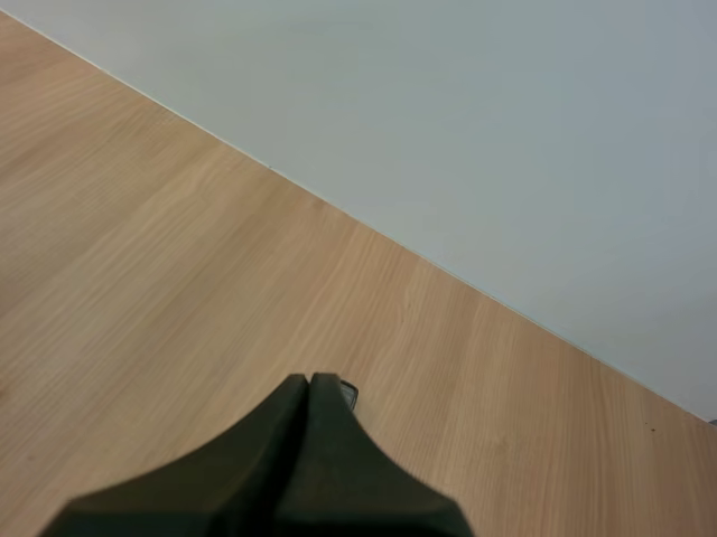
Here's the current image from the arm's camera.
Question: does the camera sit more than 0.12 m from the spot at pixel 322,482
Return JSON.
Answer: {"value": false}

Question: Does the spot at pixel 348,159 lie beyond 1 m of the camera? Return JSON.
Answer: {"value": false}

Question: what is distance of the spot at pixel 590,339 to the camera
[m] No need to be exact. Return JSON.
Answer: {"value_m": 0.49}

Question: For this image, determine the depth of the spot at pixel 576,161. [m] No need to be exact. Return JSON.
Answer: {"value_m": 0.36}

